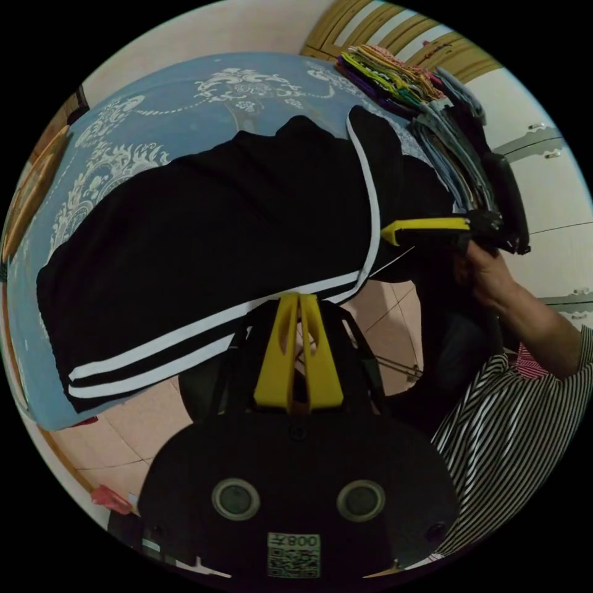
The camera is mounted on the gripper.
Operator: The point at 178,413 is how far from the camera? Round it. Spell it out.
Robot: Eighteen inches.
